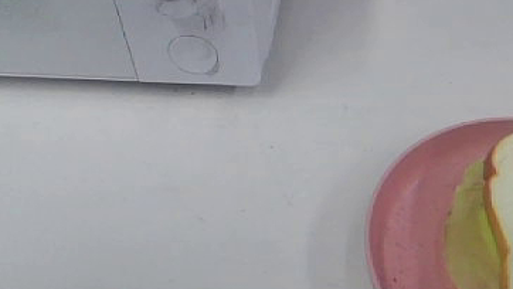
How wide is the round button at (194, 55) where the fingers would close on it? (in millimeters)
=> It measures about 35 millimeters.
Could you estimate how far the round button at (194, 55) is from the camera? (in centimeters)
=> It's 51.2 centimeters away.
